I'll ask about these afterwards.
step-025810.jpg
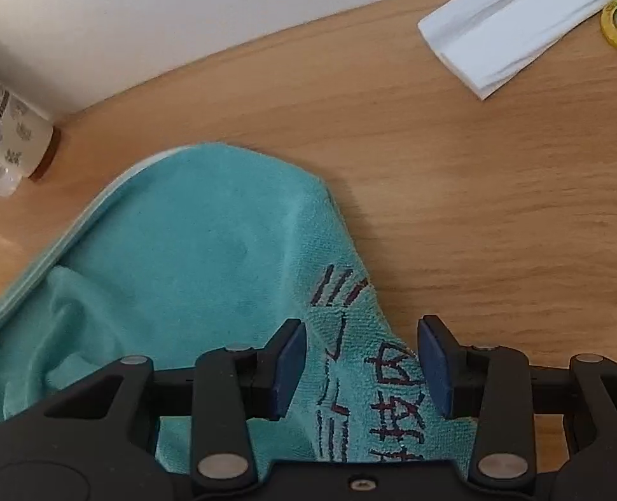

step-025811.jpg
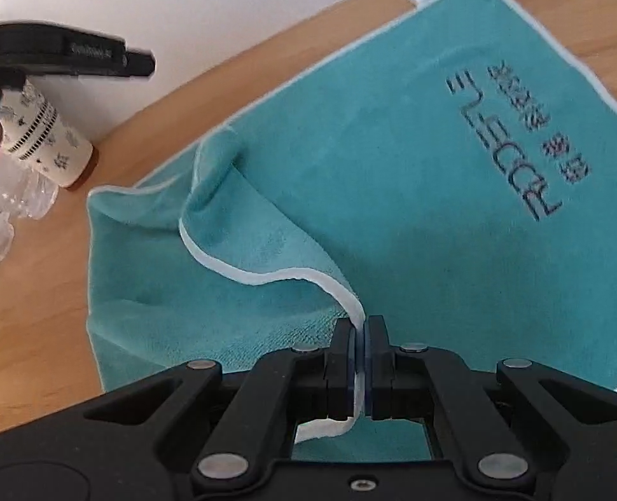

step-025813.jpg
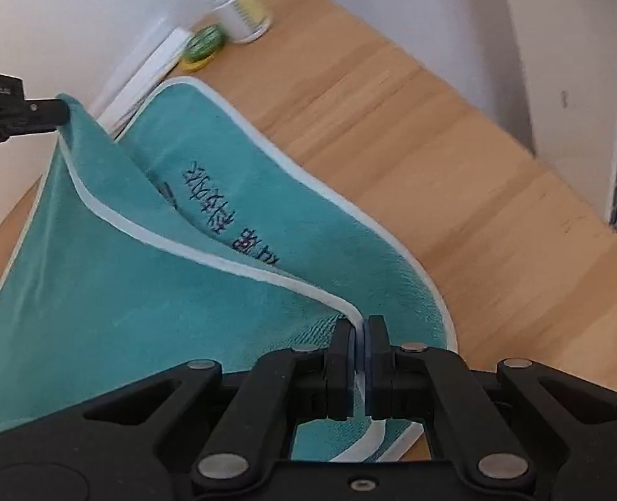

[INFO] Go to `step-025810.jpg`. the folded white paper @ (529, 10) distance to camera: 16.8 cm
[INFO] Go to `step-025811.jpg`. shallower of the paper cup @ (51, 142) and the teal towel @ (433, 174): The teal towel
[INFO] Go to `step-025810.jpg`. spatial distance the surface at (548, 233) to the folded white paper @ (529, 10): 10.2 cm
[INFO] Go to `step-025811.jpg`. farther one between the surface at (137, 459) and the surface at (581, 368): The surface at (581, 368)
